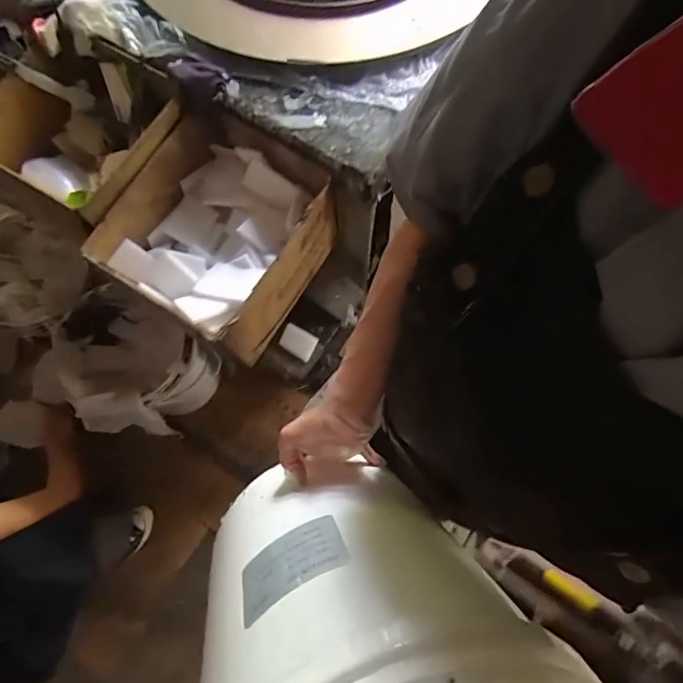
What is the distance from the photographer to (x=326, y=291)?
41.38 inches

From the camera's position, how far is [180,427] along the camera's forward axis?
53.28 inches

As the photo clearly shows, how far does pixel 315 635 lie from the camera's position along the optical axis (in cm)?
30.7

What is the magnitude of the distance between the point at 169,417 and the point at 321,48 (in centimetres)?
103.7

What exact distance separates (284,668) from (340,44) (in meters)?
1.008

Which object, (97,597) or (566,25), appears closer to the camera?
(566,25)

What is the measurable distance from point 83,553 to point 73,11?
1.253 metres

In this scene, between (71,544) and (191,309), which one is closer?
(191,309)

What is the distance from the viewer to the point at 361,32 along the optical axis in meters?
0.898

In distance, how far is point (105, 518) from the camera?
1.279 metres

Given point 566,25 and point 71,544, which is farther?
point 71,544

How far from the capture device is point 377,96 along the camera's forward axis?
0.834 metres

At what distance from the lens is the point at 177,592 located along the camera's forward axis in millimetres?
1265

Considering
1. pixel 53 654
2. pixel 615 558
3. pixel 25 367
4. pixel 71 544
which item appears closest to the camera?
pixel 615 558

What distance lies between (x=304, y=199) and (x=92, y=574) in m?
1.120

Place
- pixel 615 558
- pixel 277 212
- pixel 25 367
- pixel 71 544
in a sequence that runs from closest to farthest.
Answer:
pixel 615 558 < pixel 277 212 < pixel 71 544 < pixel 25 367

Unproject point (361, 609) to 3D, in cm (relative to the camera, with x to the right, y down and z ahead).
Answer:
(1.4, 18.5, 31.6)

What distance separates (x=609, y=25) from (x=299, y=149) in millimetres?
689

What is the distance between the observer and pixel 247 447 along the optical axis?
134.8 centimetres

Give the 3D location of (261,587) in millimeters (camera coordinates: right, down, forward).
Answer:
(-67, 206, 383)

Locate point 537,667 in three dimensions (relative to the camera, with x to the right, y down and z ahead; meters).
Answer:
(0.118, 0.196, 0.276)

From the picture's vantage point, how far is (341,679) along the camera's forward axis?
269 millimetres

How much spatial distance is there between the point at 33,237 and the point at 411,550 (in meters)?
1.258
